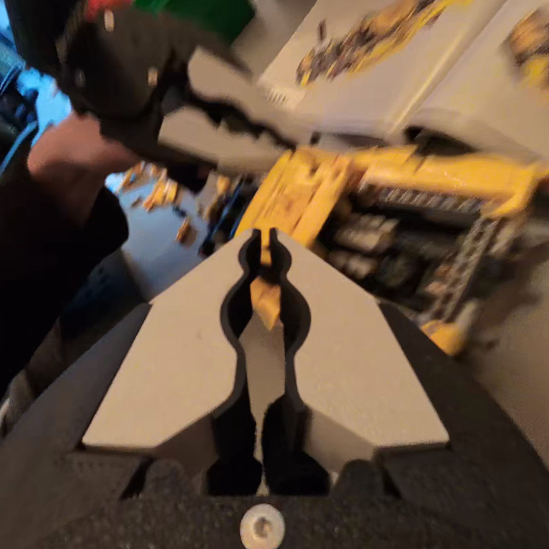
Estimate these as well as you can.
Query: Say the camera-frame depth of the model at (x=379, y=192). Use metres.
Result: 0.212 m
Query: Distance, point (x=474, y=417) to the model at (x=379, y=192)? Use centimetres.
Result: 16.2 cm
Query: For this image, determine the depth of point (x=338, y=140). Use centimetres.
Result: 32.2 cm
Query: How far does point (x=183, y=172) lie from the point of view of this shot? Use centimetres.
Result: 25.6 cm
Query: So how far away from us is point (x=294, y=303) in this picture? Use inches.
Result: 4.0 in
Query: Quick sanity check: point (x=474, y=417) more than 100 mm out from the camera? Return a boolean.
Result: false
